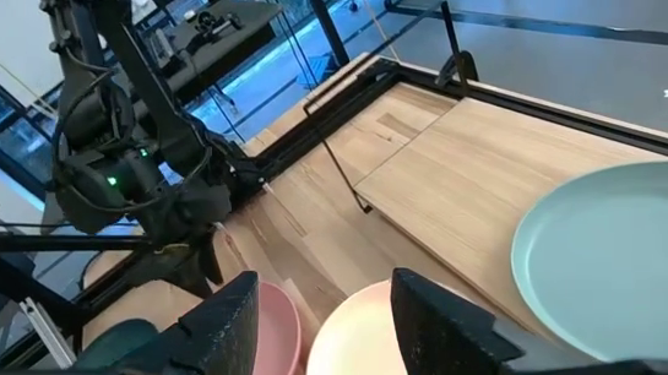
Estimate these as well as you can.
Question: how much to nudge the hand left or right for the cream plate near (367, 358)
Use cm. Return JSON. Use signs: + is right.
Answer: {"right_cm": 6.8}

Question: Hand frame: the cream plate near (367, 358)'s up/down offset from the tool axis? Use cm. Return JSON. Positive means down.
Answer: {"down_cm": 21.9}

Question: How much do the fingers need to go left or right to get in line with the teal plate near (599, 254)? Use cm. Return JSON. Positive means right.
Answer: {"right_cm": 22.7}

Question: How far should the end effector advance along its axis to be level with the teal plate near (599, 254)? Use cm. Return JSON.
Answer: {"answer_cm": 17.9}

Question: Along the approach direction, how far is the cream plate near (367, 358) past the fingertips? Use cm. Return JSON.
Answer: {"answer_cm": 23.5}

